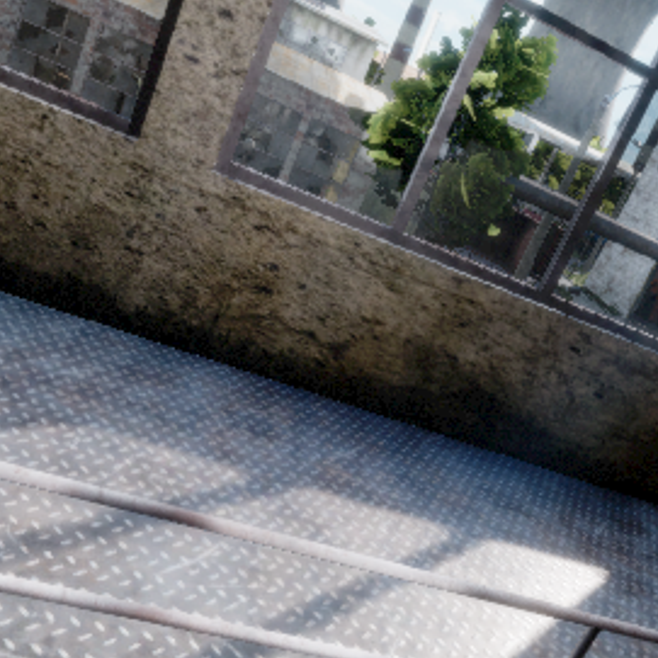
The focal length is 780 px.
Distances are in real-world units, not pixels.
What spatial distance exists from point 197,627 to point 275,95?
2398 centimetres

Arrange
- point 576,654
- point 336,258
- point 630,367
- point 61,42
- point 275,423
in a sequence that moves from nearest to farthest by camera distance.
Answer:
point 576,654, point 275,423, point 336,258, point 630,367, point 61,42

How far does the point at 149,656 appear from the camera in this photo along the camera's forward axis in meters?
2.18

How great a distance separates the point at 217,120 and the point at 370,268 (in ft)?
3.33

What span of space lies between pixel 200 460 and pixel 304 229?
4.38 ft

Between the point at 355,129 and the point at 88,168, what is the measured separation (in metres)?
21.9

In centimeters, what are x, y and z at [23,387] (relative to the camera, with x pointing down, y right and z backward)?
(24, -118, -326)

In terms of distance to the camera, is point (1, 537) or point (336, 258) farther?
point (336, 258)

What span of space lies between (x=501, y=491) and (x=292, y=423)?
1.17m

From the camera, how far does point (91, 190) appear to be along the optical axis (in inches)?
152

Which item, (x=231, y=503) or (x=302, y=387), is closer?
(x=231, y=503)

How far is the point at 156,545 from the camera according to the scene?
2.63 metres

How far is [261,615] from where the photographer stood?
2482 mm

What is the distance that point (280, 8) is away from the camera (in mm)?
3693

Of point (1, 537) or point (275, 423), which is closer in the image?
point (1, 537)

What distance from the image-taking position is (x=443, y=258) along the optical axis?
4141mm

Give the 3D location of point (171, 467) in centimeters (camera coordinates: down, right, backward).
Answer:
(54, -59, -310)

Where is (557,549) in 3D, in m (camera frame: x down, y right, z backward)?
(1.08, 1.12, -3.63)

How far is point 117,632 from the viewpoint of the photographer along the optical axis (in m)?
2.22

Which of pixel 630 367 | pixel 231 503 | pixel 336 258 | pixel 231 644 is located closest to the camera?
pixel 231 644

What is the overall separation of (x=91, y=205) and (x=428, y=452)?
207 centimetres

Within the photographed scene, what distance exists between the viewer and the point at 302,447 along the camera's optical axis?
3645 mm

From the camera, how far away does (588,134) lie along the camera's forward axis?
86.5 ft
